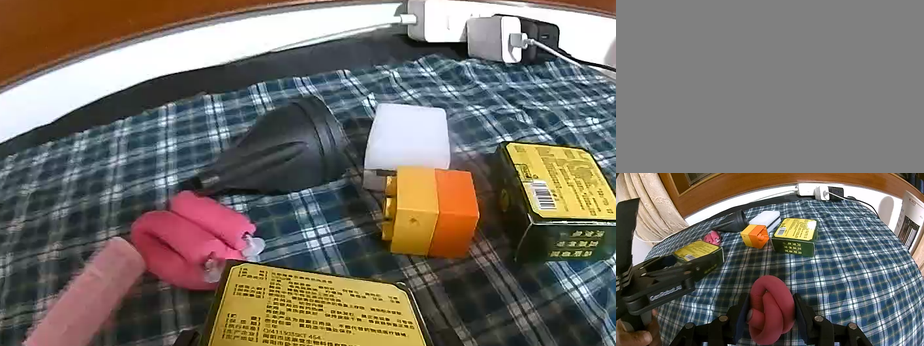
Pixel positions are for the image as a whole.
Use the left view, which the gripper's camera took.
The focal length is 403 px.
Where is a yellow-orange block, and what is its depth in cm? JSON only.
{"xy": [431, 212], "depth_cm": 17.6}
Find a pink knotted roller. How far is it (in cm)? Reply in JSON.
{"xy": [189, 239], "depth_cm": 17.3}
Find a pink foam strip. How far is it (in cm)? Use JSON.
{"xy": [85, 313], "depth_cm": 15.3}
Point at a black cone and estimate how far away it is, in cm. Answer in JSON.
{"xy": [280, 157], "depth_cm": 19.4}
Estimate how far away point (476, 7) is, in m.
0.349
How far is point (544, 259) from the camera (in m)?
0.190
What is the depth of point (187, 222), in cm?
17.9
